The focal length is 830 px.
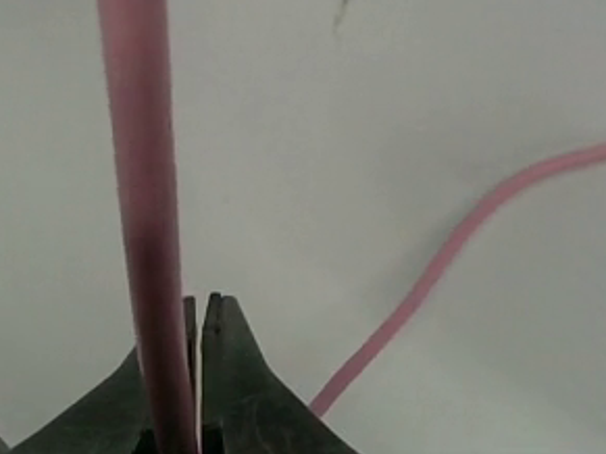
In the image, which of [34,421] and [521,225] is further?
[34,421]

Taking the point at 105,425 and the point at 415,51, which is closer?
the point at 105,425

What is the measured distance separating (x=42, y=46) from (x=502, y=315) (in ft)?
0.60

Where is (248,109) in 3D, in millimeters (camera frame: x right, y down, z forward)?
(-17, -37, 260)

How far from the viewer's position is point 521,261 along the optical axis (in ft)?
0.75

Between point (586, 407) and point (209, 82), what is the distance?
14.7cm

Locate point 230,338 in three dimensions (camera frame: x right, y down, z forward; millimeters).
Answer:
(-11, 16, 121)

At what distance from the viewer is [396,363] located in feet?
0.78

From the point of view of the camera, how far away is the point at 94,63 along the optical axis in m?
0.28

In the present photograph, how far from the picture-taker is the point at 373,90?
0.809 ft

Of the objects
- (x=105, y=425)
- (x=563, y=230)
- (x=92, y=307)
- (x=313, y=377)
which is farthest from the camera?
(x=92, y=307)

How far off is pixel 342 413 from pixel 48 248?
11.8 centimetres

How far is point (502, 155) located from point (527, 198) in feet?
0.04

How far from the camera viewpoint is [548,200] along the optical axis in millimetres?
227

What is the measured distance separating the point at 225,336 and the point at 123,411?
3.1cm

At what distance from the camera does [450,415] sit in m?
0.23

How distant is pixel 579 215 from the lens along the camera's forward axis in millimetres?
224

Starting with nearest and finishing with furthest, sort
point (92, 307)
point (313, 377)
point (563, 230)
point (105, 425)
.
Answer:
1. point (105, 425)
2. point (563, 230)
3. point (313, 377)
4. point (92, 307)

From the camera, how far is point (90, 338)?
27.5 centimetres

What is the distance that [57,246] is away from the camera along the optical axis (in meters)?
0.28

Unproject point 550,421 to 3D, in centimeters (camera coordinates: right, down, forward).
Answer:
(6.5, 5.1, 22.3)
